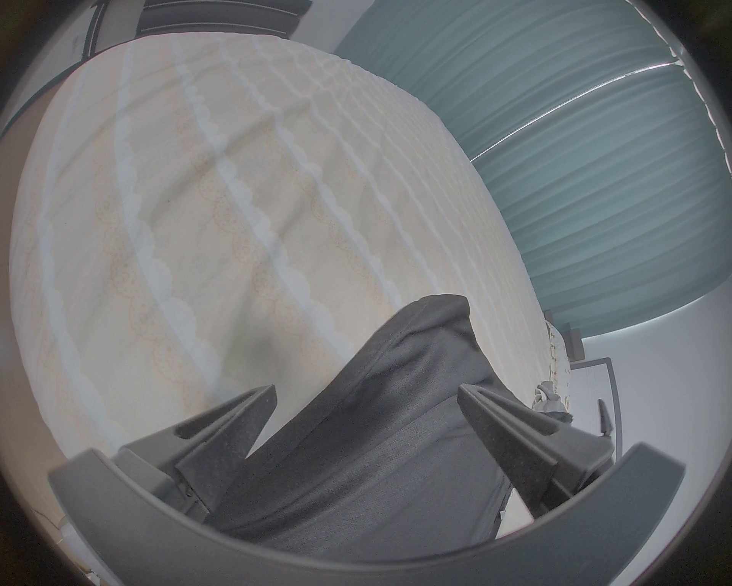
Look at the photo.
- Which of the two, the surface at (266,272) or the surface at (349,118), is further from the camera?
- the surface at (349,118)
- The surface at (228,153) is how far from the camera?
- 12.0 centimetres
- Estimate, in the real 3D scene, the distance from the surface at (349,118) to the surface at (499,156).
- 136.7 centimetres
- Compute the norm of the vector from the surface at (302,430) to the surface at (266,272).
- 10.4 centimetres
